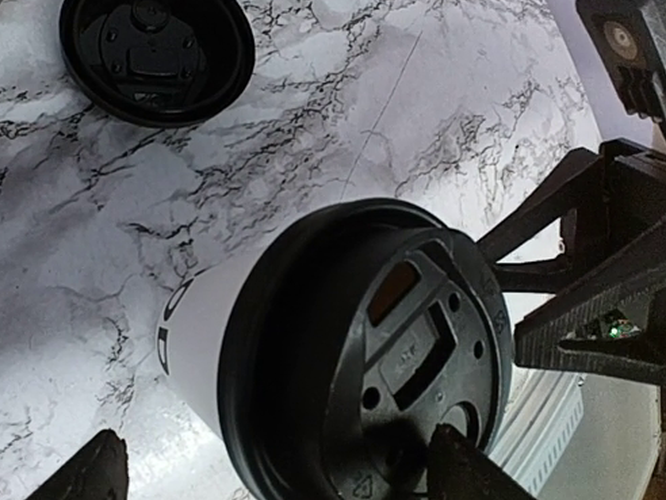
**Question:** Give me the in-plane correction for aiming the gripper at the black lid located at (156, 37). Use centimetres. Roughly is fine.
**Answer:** Left: 6 cm, up: 8 cm.

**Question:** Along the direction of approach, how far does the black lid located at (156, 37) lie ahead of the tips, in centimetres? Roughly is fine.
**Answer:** Around 16 cm.

